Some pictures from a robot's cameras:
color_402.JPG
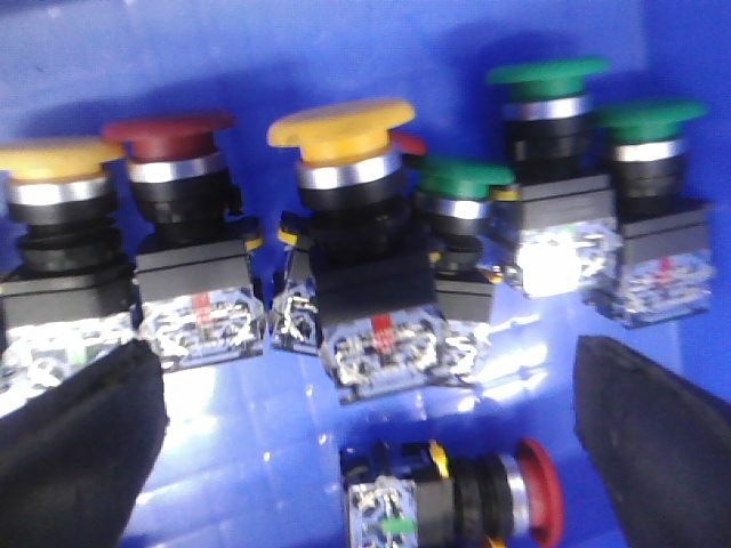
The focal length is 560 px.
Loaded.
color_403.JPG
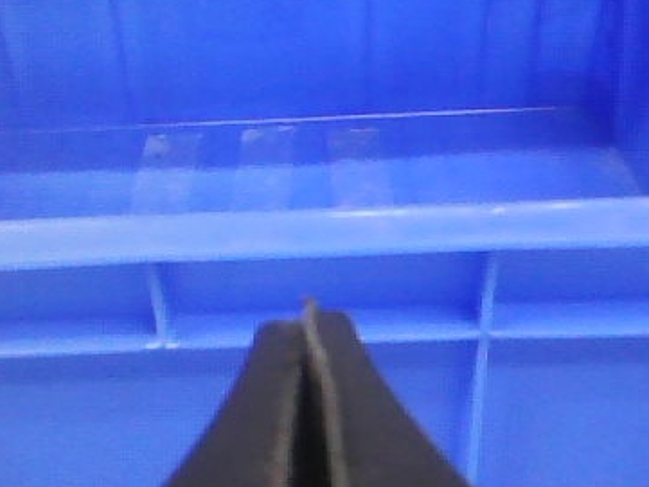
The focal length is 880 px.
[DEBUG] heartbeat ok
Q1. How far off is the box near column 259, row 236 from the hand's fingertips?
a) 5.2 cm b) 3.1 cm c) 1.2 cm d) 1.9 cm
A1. a) 5.2 cm

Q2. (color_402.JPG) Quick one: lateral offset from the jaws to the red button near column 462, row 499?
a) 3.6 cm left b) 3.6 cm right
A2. b) 3.6 cm right

